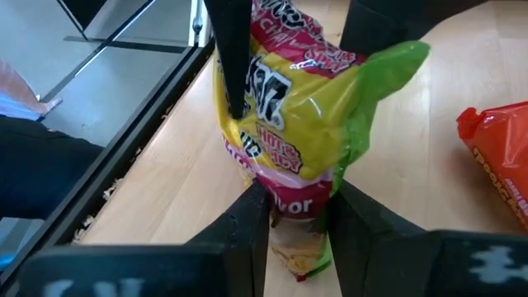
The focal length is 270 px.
Q1. Report the packet near (318,86)'s offset above or below the gripper's aim line in the tool frame. Give it in centimetres.
A1. up by 4.6 cm

Q2. How far away from the viewer does the packet near (318,86) sit (centimetres)?
A2. around 7.2 cm

Q3. What lateral offset do the fingertips have to make up to be aligned with the packet near (318,86) (centimetres)?
A3. right by 0.4 cm

